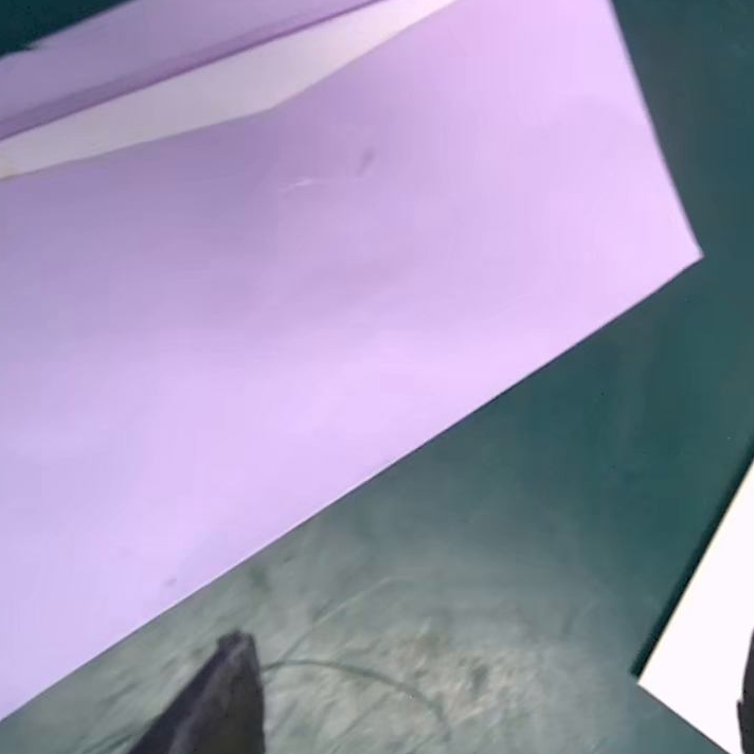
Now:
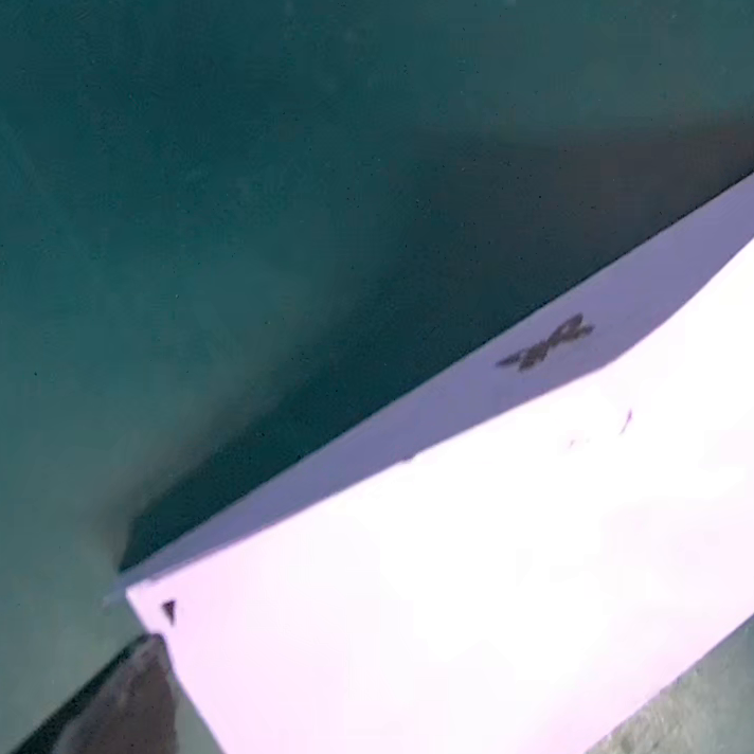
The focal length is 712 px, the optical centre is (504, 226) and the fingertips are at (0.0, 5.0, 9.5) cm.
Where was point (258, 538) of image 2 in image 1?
out of view
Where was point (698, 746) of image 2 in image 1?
[452, 541]
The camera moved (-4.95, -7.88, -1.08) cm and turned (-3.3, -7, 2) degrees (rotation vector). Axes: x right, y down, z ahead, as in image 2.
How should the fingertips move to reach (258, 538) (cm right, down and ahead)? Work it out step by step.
In image 1: out of view, so can't triangulate
Depth ≈ 17.3 cm
Right of the camera ≈ -6.0 cm
Down from the camera ≈ 7.0 cm
Offset = (right, down, depth) - fingertips = (-6.0, 7.0, 17.3) - (0.0, 5.0, 9.5) = (-6.0, 2.0, 7.8) cm
Would closing now pinch that exact spot? no
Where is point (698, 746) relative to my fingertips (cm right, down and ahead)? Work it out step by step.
In image 1: (452, 541)
Lens distortion: small
Corrected for the turn = (452, 541) rotated by (3.3, 7, -2) degrees = (549, 493)
Disparity in y = 493 - 746 = -253 px
Pixels from centre = 493 - 226 = 267 px
Depth = (focal length · move down - pixels from centre · move ahead) / disparity = (712 · (-7.88) - 267 · (-1.08)) / (-253) = (-5610.56 - (-288.36)) / (-253) = -5322.2 / (-253) = 21.0 cm
Right of the camera ≈ 5.7 cm
Down from the camera ≈ 14.3 cm
Offset = (right, down, depth) - fingertips = (5.7, 14.3, 21.0) - (0.0, 5.0, 9.5) = (5.7, 9.3, 11.5) cm
Would closing now pinch that exact spot? no
